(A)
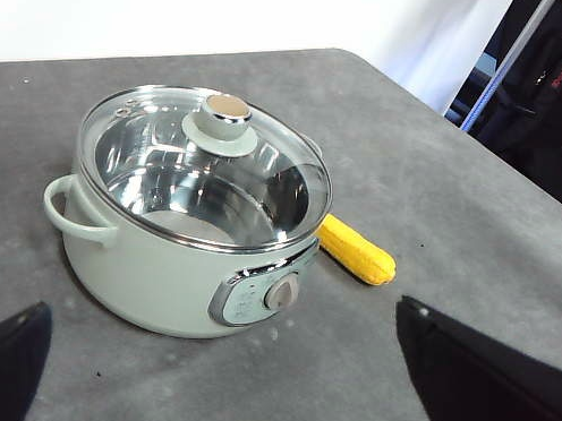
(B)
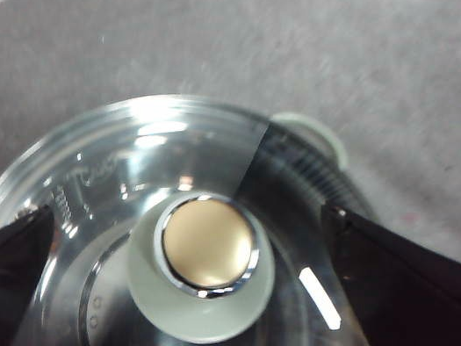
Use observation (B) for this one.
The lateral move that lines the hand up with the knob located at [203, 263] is 0.6 cm to the right.
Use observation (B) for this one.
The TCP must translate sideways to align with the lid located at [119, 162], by 4.7 cm to the left.
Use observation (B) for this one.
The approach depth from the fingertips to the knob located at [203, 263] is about 2.5 cm.
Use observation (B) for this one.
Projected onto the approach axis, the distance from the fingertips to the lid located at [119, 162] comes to 13.7 cm.
